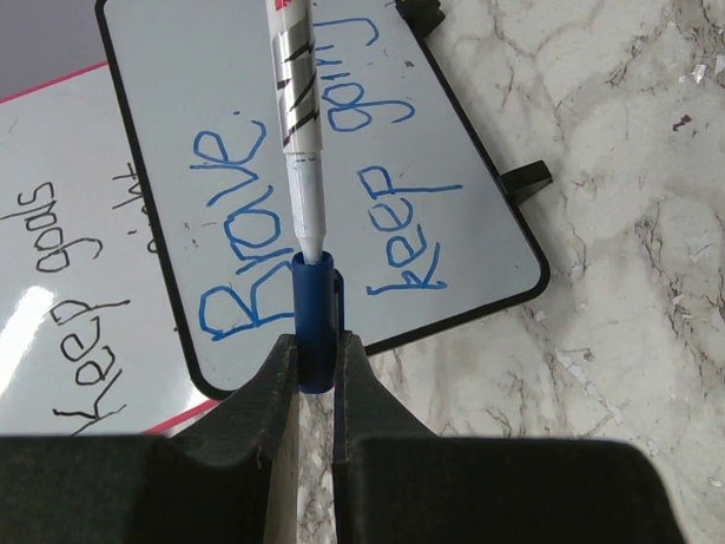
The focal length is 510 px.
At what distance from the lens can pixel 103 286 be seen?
0.442 m

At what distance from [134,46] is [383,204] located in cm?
19.4

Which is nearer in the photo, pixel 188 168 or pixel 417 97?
pixel 188 168

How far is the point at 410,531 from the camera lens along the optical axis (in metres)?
0.030

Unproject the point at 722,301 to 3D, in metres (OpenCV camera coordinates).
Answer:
(0.181, 0.015, 0.261)

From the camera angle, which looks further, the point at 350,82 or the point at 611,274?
the point at 350,82

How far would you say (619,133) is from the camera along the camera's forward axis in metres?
0.297

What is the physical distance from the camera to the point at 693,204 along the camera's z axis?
0.271 meters

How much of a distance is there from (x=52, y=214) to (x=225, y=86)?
266 millimetres

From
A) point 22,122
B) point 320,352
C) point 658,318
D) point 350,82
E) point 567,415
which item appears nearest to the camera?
point 320,352

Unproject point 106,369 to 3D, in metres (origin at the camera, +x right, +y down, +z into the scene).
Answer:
(-0.210, 0.080, 0.409)

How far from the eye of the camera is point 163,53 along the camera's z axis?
328mm

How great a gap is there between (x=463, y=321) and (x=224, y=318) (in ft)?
0.422

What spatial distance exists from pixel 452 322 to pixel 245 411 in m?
0.206

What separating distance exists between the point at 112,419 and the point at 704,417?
1.296 ft

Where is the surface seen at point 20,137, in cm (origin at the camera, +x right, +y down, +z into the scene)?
(-35.6, -14.0, 51.8)

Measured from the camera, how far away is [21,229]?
18.46 inches

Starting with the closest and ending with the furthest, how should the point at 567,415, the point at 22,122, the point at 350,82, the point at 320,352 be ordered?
the point at 320,352 → the point at 567,415 → the point at 350,82 → the point at 22,122

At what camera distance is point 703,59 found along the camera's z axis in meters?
0.269

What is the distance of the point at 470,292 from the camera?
28.9cm

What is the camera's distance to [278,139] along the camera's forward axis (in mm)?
313

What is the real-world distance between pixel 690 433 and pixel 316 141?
0.852 feet

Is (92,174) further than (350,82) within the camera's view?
Yes
